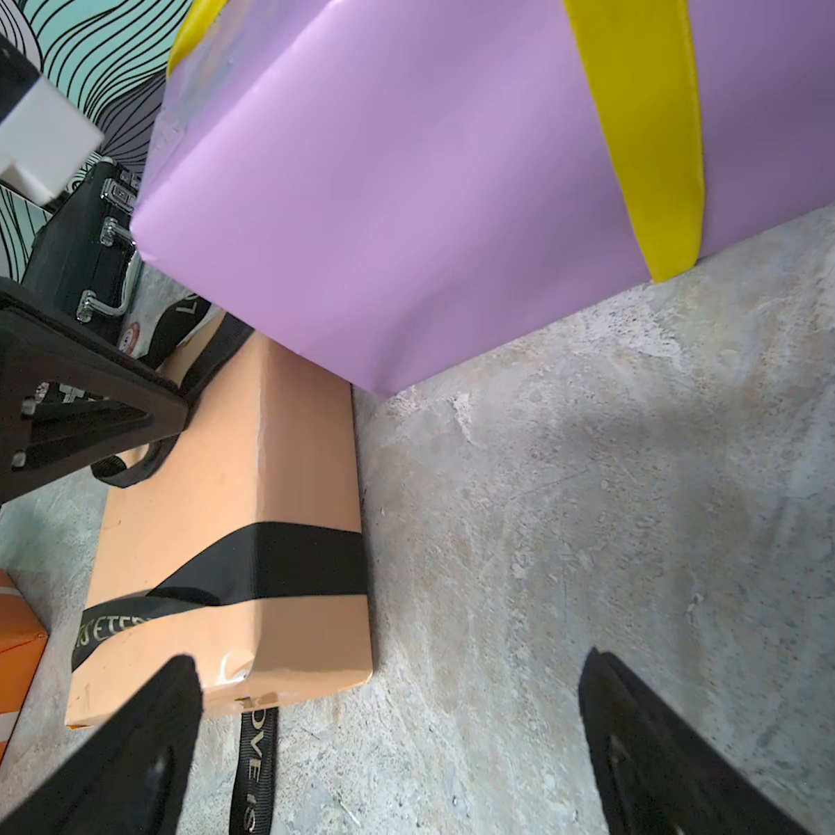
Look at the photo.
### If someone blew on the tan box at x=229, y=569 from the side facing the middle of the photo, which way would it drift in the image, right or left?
left

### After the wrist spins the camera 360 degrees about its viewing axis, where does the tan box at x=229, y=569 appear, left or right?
left

